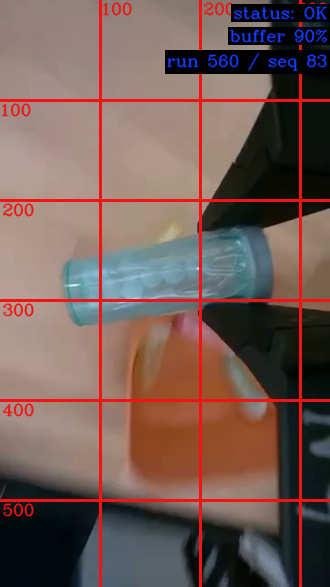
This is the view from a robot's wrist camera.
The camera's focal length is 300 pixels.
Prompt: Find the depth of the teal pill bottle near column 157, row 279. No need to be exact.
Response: ~9 centimetres.

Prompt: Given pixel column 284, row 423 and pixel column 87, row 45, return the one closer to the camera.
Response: Pixel column 284, row 423.

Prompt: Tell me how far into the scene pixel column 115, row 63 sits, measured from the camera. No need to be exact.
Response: ~22 centimetres.

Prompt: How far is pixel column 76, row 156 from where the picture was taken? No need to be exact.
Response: ~23 centimetres.

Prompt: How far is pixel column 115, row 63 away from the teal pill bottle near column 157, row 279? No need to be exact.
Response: ~22 centimetres.

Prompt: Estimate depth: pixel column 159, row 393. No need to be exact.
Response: ~29 centimetres.

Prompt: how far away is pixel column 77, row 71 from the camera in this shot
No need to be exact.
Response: ~22 centimetres.

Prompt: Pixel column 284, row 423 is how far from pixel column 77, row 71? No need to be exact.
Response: ~27 centimetres.

